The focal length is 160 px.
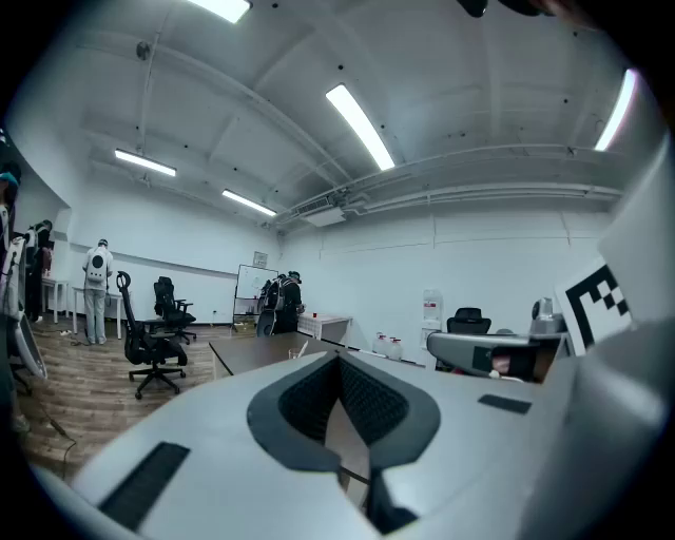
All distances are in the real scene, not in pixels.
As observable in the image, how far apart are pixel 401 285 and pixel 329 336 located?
2.118 meters

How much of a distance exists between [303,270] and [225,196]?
9.925ft

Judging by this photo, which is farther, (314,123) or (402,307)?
(402,307)

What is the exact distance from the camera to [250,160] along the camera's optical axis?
2633mm

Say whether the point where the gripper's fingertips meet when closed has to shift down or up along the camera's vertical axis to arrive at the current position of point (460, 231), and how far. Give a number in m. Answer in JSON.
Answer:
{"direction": "up", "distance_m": 0.765}

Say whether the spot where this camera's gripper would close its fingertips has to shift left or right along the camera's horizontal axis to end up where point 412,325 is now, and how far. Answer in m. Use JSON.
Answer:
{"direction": "right", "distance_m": 1.378}

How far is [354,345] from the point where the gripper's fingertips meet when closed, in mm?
3580

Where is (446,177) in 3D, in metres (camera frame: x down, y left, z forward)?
(-1.750, -2.057, 2.386)

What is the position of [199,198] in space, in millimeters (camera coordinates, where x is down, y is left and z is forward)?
(-1960, 3701, 3313)

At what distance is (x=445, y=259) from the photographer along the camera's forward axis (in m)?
2.511

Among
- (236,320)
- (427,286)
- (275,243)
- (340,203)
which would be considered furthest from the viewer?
(275,243)

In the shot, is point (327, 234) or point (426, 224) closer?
point (426, 224)

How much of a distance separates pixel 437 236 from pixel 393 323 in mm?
1830

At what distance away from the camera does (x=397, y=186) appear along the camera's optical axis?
2.956m

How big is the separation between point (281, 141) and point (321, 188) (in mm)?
1453

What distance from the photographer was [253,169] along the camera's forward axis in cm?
288.5

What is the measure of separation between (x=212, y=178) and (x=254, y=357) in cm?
399.7

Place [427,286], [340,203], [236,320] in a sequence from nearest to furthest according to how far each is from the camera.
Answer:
1. [427,286]
2. [340,203]
3. [236,320]

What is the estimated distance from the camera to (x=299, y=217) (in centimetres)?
419.5

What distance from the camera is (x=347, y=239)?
3.890 meters

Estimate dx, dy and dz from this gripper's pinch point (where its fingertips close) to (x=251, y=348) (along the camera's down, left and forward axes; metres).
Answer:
(0.523, 0.638, 0.923)

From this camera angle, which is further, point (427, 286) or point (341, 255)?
point (341, 255)

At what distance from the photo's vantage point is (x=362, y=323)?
3.275m

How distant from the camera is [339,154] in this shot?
101.48 inches

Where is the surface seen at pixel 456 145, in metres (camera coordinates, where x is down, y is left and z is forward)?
(-2.079, -1.965, 1.841)

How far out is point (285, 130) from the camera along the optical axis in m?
2.043

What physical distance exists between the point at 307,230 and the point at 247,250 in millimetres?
2003
